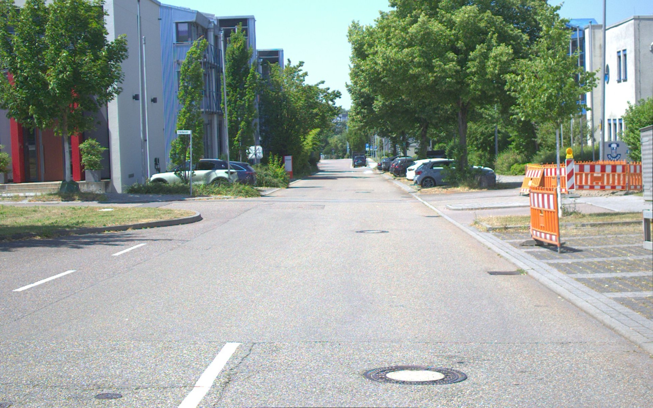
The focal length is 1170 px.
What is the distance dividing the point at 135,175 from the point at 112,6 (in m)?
8.53

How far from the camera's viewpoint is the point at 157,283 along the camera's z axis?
51.7 ft

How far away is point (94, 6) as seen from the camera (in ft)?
154

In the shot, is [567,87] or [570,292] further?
[567,87]

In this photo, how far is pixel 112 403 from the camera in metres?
7.96

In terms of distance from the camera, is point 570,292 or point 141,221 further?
point 141,221

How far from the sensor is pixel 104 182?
5051cm

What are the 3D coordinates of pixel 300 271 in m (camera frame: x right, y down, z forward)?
(-0.36, 1.07, 17.52)

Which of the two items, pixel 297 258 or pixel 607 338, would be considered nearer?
pixel 607 338

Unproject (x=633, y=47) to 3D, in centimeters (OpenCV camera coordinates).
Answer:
(1561, -765, 5889)

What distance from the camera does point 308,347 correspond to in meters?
10.4

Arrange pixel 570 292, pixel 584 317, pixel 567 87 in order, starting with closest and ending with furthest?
pixel 584 317 < pixel 570 292 < pixel 567 87

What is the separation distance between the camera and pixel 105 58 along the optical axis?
46653mm

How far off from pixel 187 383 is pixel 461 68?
4211 cm

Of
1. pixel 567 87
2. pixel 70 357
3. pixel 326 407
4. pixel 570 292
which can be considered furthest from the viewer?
pixel 567 87

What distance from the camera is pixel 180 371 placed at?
354 inches

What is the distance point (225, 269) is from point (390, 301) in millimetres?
4880

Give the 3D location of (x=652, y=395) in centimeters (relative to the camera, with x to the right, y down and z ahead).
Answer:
(230, 137, 819)

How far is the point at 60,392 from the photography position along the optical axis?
823 cm

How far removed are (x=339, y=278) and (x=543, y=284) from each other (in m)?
2.82

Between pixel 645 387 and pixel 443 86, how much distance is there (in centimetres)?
4559

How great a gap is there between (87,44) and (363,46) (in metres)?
13.3

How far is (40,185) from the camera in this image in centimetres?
5062
